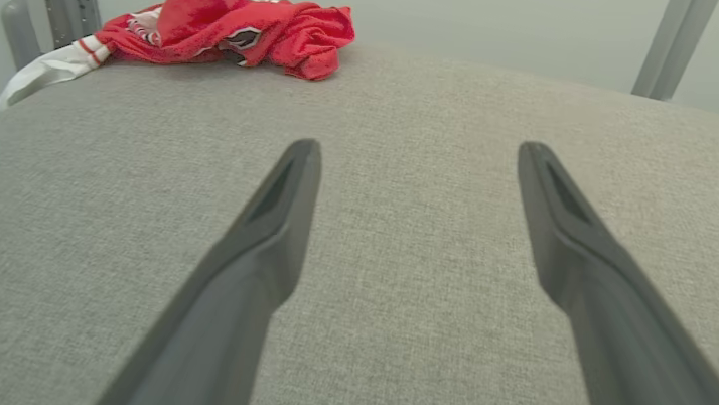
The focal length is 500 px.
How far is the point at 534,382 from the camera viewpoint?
220mm

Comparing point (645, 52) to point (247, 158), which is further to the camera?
point (645, 52)

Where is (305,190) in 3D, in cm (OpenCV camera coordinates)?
(-1.0, -0.2, 9.4)

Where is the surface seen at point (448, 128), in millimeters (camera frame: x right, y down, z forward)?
(66, -55, 359)

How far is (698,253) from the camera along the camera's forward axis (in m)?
0.276

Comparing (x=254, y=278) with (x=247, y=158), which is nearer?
(x=254, y=278)

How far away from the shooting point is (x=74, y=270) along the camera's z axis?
24.9 cm

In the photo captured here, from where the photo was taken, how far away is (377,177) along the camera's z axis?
0.309m

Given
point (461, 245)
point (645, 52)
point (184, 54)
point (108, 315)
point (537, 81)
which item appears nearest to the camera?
point (108, 315)

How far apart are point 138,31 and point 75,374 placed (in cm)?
30.1

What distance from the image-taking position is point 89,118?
346 millimetres

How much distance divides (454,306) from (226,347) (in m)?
0.188

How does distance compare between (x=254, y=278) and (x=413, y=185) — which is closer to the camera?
(x=254, y=278)

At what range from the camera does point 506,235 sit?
27.8 cm

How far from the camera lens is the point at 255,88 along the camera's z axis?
387mm

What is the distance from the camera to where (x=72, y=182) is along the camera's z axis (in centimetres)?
29.3

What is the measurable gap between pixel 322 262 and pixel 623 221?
0.184 meters

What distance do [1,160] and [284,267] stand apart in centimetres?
30.5

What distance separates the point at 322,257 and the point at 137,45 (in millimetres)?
271

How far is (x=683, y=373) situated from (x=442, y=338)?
17.8 cm

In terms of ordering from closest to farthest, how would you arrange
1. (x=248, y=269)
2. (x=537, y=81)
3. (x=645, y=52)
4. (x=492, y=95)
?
(x=248, y=269)
(x=492, y=95)
(x=537, y=81)
(x=645, y=52)

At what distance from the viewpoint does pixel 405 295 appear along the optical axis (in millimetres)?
247

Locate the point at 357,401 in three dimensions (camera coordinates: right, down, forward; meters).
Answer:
(0.000, 0.080, 0.213)
